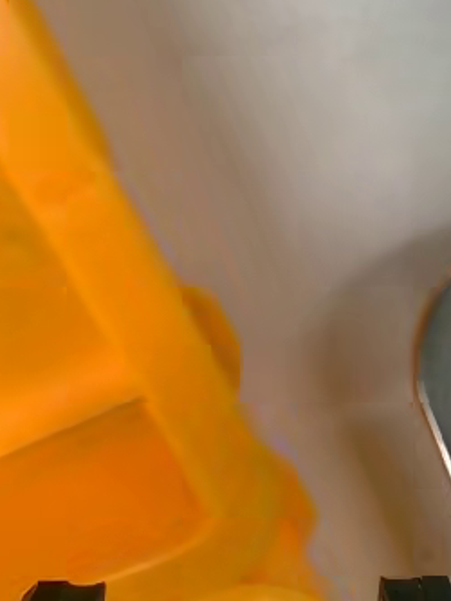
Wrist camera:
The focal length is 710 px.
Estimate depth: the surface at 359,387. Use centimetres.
22.0 centimetres
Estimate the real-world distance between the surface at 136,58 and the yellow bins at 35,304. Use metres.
0.074 metres
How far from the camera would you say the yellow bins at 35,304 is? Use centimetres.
20.3 centimetres
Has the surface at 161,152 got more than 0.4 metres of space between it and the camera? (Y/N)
N
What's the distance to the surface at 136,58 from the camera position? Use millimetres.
181 millimetres
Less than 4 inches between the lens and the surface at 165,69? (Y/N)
N
